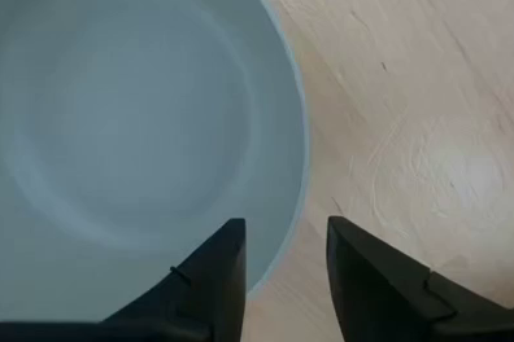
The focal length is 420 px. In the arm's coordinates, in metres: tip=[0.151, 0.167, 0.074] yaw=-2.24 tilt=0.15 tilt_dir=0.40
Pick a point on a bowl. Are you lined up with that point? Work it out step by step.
Bowl: at (79, 115)
Going straight down, the gripper lands at: (294, 152)
Error right in the picture: about -0.097 m
Error up in the picture: about 0.015 m
Picture right, in the arm's axes = (cos(yaw), sin(yaw)) = (cos(-2.24), sin(-2.24)) = (-0.620, -0.784)
Picture up, in the arm's axes = (-sin(yaw), cos(yaw)) = (0.784, -0.620)
Move = error right * picture right + error up * picture up = -0.097 * (-0.620, -0.784) + 0.015 * (0.784, -0.620) = (0.072, 0.067) m
New position = tip + move = (0.151, 0.167) + (0.072, 0.067) = (0.223, 0.234) m
Length of the move = sqrt(0.072^2 + 0.067^2) = 0.098 m
Lined up (within 0.02 m)? 0.098 >= 0.02, so no
